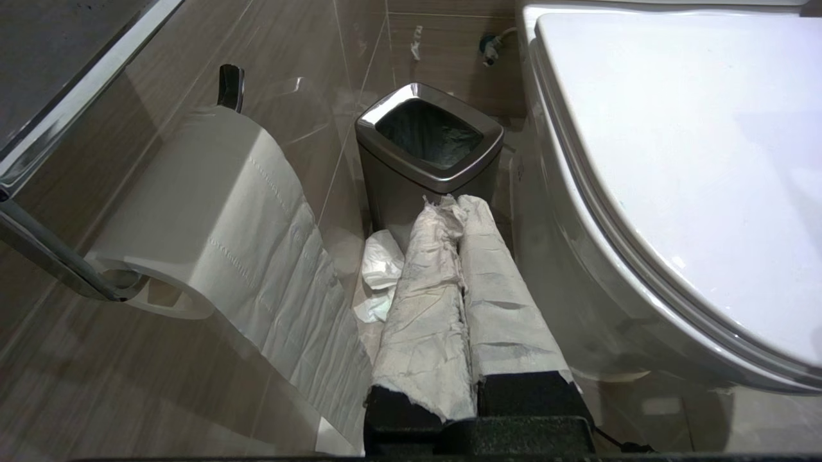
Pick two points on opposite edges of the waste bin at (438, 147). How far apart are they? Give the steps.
Physical span: about 25.4 cm
Opposite edges: (367, 190), (490, 118)
Span in pixels = sqrt((490 - 367)^2 + (190 - 118)^2) = 143 px
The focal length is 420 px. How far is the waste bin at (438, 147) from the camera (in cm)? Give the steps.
Distance from the camera = focal length * physical span / span in pixels = 420 * 25.4 / 143 = 74.6 cm
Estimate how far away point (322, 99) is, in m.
0.585
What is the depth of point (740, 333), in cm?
32.8
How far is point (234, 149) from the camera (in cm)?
22.2
